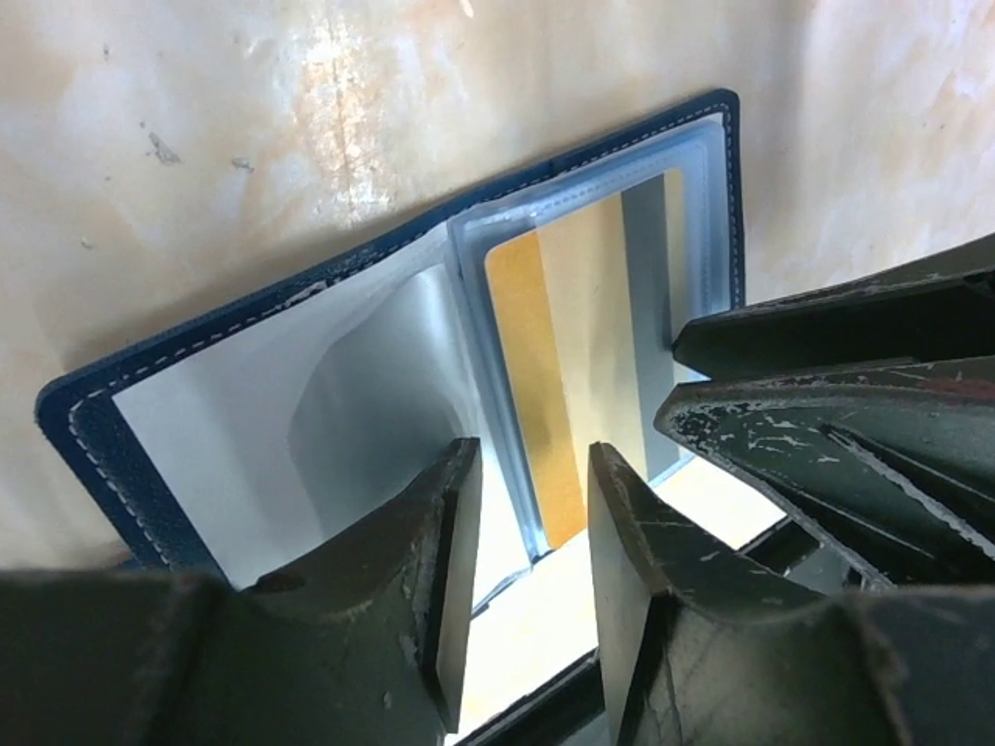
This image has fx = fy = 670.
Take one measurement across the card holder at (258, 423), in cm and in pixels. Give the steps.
Physical size ≈ 15.9 cm
Opposite edges: (132, 550), (742, 271)
Size in pixels = √((742 − 132)² + (550 − 271)²) = 671 px
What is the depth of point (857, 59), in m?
0.191
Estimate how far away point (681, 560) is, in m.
0.082
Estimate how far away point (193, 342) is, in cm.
11.3
